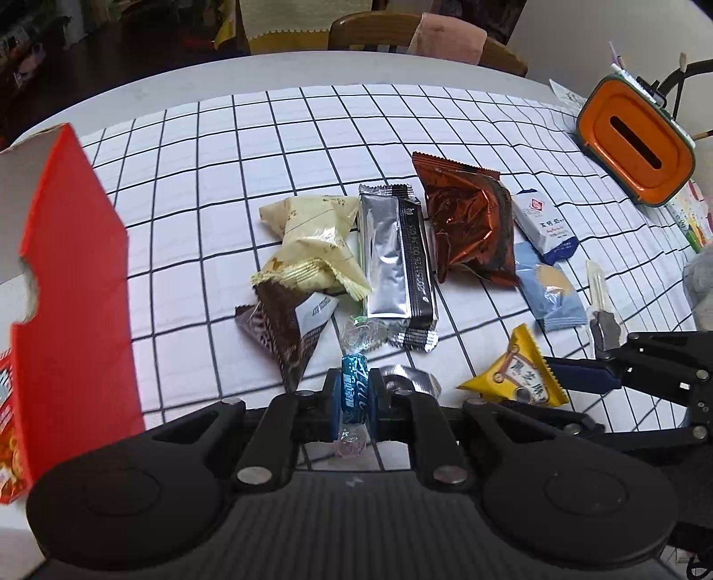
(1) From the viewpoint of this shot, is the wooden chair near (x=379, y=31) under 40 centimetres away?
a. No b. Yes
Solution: a
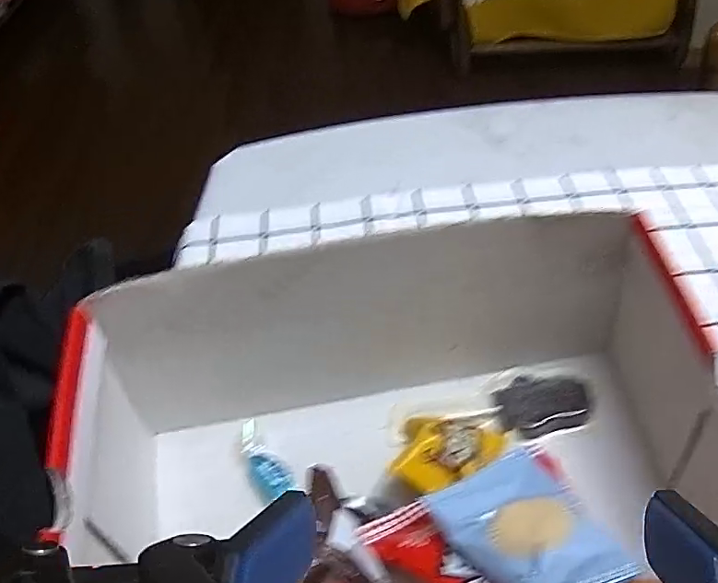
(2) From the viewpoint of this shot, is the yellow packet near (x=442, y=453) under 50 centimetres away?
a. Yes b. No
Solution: a
